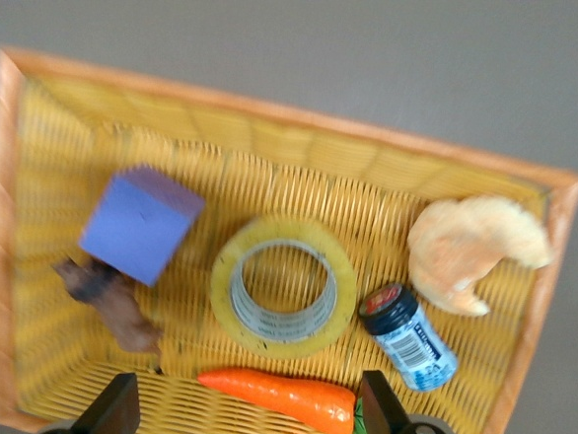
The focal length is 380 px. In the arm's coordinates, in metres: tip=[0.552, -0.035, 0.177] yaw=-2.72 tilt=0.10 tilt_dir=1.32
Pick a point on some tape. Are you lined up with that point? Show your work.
Tape: at (282, 285)
Where the gripper would land: (274, 269)
Error right in the picture: about 0.007 m
Error up in the picture: about -0.014 m
Picture right, in the arm's axes = (cos(yaw), sin(yaw)) = (cos(-2.72), sin(-2.72)) = (-0.912, -0.409)
Picture up, in the arm's axes = (-sin(yaw), cos(yaw)) = (0.409, -0.912)
Move = error right * picture right + error up * picture up = 0.007 * (-0.912, -0.409) + (-0.014) * (0.409, -0.912) = (-0.012, 0.010) m
Target = tip + move = (0.552, -0.035) + (-0.012, 0.010) = (0.540, -0.025) m
Distance to move = sqrt((-0.012)^2 + 0.010^2) = 0.016 m
Lined up (within 0.02 m)? 0.016 < 0.02, so yes
